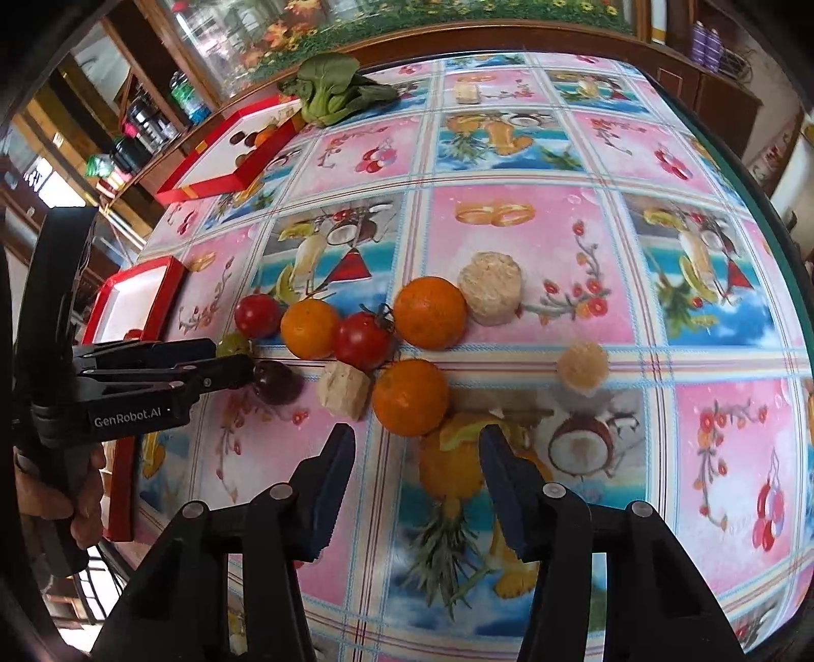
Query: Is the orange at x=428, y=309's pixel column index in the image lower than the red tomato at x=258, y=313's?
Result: no
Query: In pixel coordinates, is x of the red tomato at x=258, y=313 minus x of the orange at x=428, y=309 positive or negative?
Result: negative
